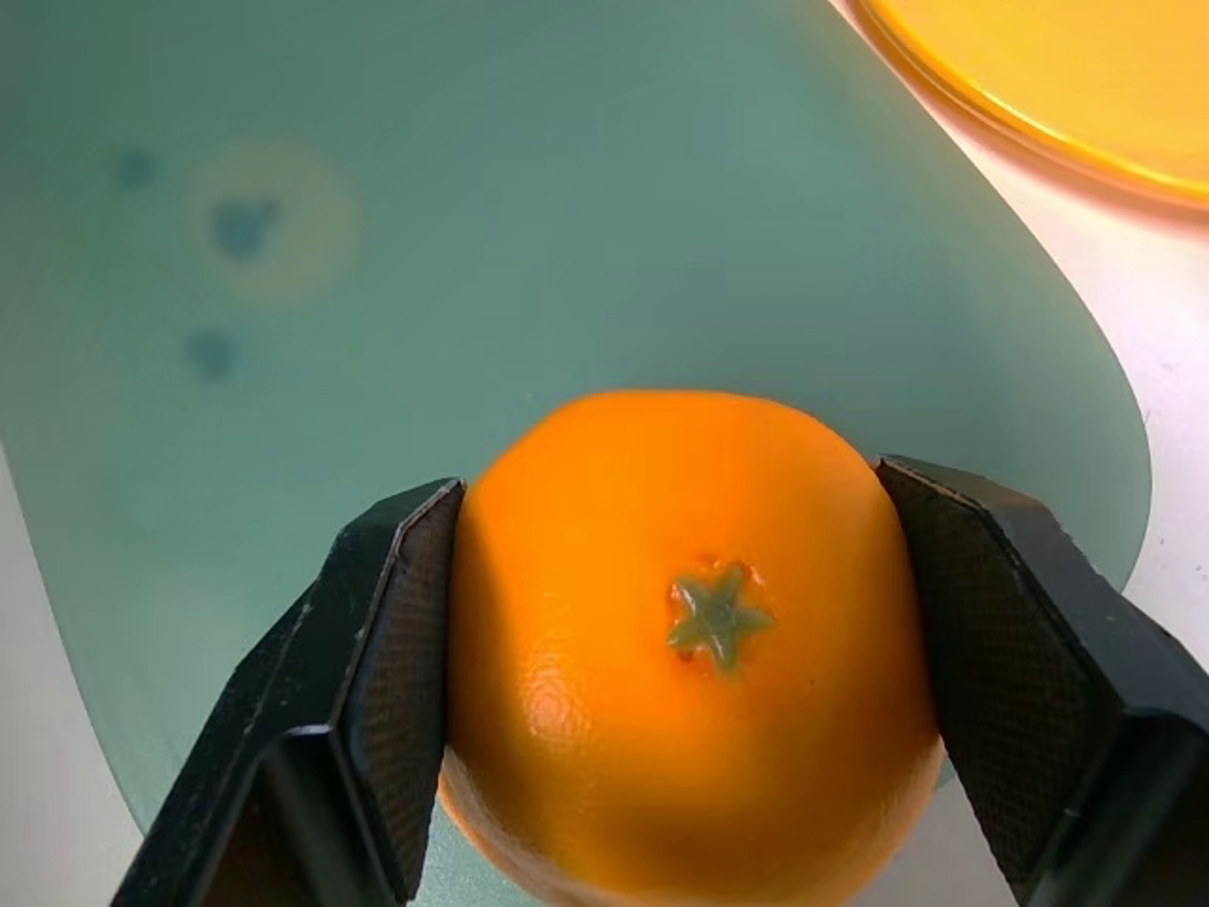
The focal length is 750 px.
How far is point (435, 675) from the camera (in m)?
0.078
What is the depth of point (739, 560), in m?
0.076
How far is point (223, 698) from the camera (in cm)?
6.2
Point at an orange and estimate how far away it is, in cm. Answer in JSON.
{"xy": [690, 709], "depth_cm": 7.0}
